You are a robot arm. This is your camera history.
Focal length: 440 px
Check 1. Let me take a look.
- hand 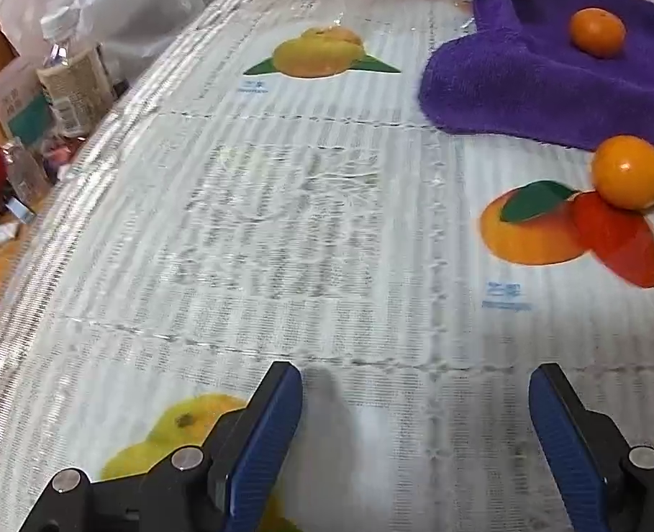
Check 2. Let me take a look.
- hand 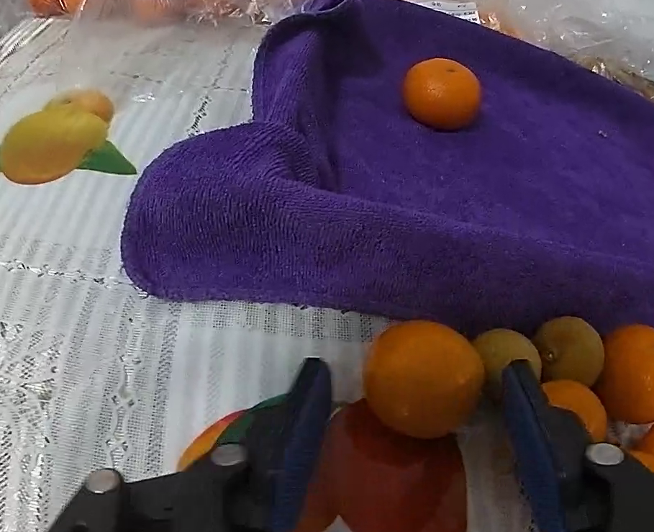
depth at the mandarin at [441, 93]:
19.9 cm
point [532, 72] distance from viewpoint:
26.8 cm
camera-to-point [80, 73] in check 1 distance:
30.5 cm
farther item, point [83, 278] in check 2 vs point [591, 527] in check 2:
Point [83, 278] in check 2
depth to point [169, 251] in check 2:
13.0 cm
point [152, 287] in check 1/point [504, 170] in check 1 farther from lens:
Point [504, 170] in check 1
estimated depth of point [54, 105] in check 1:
31.9 cm
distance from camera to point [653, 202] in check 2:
23.0 cm
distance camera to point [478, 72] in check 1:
17.8 cm
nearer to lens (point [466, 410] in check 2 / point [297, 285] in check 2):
Point [466, 410] in check 2
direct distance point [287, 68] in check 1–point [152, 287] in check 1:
15.2 cm
